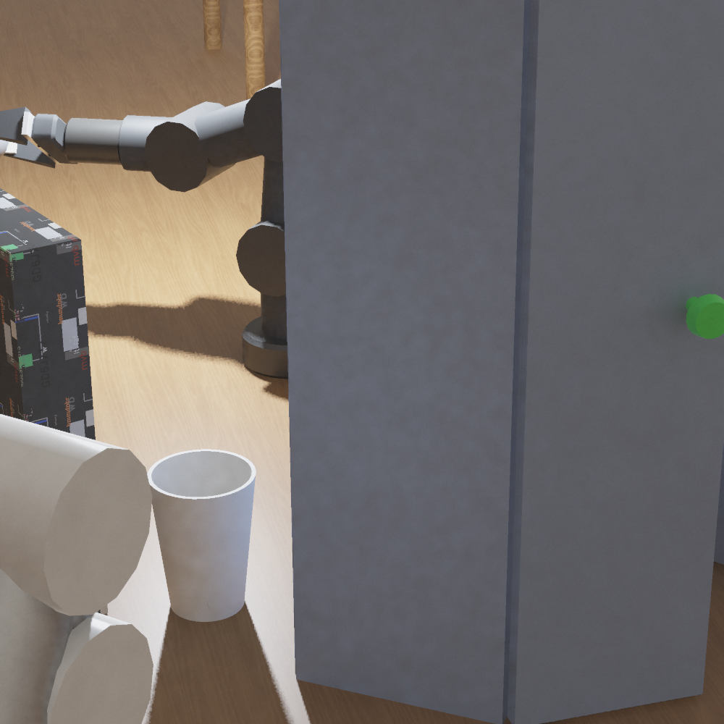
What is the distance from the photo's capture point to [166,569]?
1334mm

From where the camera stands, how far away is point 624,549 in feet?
3.866

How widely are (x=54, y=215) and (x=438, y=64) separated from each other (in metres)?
1.205

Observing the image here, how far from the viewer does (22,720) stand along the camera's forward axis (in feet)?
3.000

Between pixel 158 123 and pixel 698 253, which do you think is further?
pixel 158 123

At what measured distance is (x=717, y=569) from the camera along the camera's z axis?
4.611 ft

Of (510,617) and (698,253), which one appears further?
(510,617)

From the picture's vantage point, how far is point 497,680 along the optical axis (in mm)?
1205

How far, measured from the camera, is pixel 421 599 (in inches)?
47.38

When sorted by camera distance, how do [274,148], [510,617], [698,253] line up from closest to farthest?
1. [698,253]
2. [510,617]
3. [274,148]

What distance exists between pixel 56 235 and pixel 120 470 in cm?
34.3

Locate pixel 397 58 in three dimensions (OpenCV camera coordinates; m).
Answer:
(0.021, -0.178, 1.063)

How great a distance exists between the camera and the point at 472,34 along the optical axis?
104.0 cm

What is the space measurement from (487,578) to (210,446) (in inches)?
19.14

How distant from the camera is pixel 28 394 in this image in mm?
1249

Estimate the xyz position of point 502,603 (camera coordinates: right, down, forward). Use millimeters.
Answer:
(91, 157, 1181)

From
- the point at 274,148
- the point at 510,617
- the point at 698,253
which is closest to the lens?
the point at 698,253

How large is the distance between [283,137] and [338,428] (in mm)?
195

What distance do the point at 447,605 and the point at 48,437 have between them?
1.192ft

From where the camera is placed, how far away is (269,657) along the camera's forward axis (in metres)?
1.296

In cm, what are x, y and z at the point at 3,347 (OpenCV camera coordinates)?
(-24.9, -1.0, 125.6)

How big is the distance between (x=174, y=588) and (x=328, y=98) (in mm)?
424
